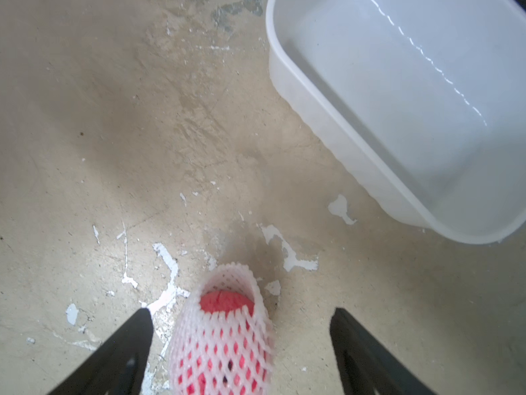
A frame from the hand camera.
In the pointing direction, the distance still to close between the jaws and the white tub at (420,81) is 19.3 cm.
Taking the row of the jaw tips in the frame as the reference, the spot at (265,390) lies below it.
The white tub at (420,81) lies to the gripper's right.
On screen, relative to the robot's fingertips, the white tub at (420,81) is higher.
